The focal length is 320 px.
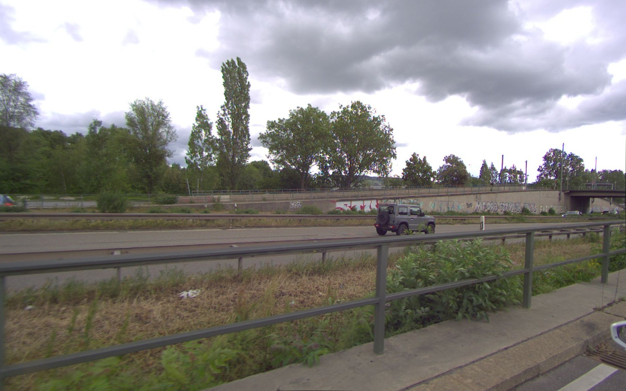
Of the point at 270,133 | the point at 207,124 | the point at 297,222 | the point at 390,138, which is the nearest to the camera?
the point at 297,222

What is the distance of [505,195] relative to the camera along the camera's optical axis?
66787 millimetres

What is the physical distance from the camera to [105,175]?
3991 cm

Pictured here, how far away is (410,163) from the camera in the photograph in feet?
213

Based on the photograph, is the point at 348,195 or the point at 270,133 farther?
the point at 270,133

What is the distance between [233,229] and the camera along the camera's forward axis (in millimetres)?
15921

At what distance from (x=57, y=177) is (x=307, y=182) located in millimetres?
39630

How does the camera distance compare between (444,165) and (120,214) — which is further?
(444,165)

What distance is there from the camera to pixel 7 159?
34.3 m

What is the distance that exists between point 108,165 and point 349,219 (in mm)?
31451

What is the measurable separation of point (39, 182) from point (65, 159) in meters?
6.33

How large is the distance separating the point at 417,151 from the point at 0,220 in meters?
63.9

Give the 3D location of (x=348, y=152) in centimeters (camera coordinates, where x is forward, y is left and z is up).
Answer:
(5005, -507, 680)

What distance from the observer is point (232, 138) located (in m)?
46.2

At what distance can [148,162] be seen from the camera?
4119 centimetres

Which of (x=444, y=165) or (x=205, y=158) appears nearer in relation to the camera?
(x=205, y=158)

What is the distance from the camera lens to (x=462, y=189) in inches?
2239

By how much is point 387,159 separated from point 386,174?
8.64 meters

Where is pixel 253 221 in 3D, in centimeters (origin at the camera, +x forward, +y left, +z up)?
(1876, 362, -130)

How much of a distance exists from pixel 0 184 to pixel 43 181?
598 centimetres

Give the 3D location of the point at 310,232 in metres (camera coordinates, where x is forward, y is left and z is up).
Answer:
(15.89, 0.22, -1.65)

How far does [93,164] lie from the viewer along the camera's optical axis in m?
37.5

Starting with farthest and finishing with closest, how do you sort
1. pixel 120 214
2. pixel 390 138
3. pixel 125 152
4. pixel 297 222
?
pixel 390 138
pixel 125 152
pixel 297 222
pixel 120 214
